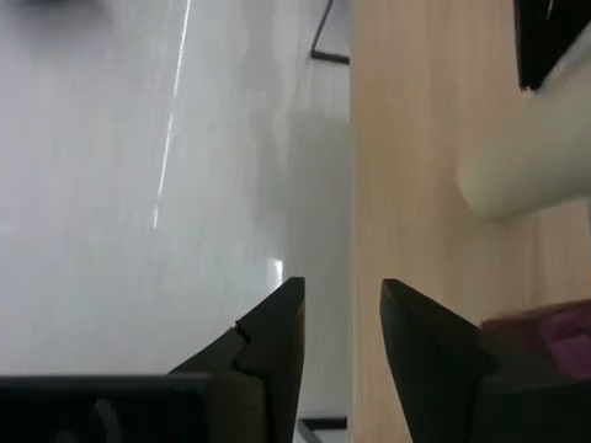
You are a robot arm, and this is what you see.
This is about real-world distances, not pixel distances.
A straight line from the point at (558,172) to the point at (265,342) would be 20.8 centimeters long.
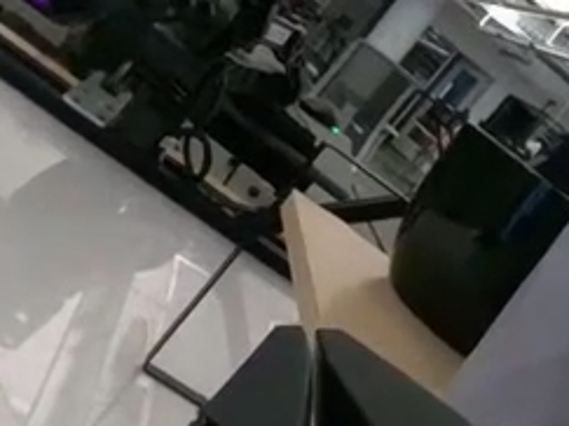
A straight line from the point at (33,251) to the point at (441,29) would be 424.2 centimeters long.
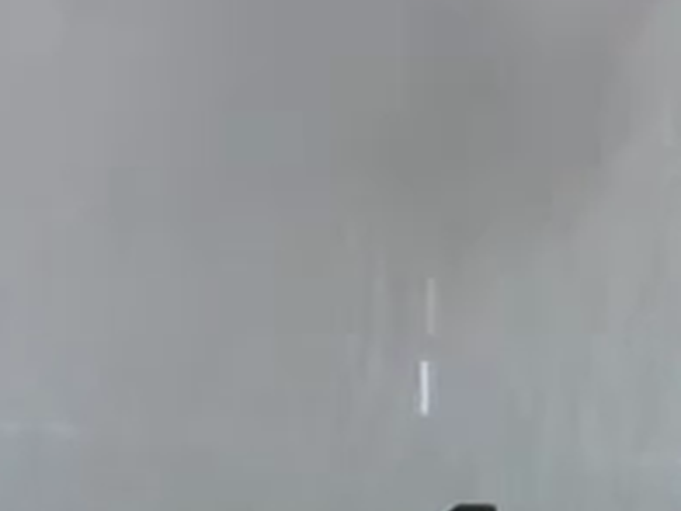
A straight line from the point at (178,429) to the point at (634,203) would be 18.0 centimeters long.
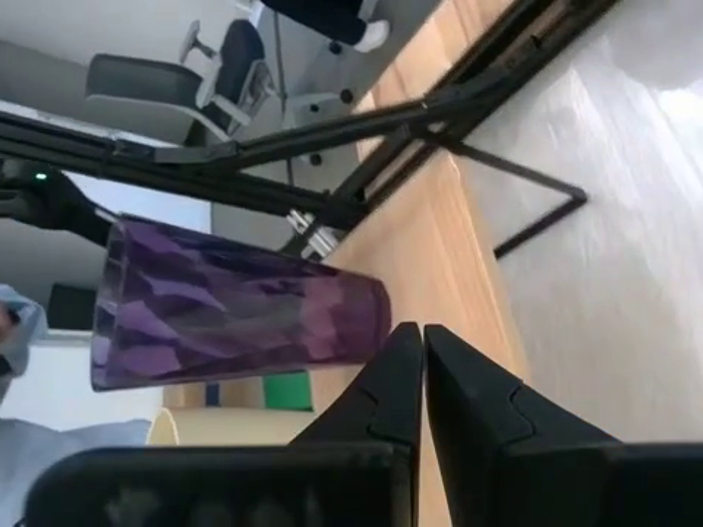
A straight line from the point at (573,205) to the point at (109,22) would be 317.5 centimeters long.
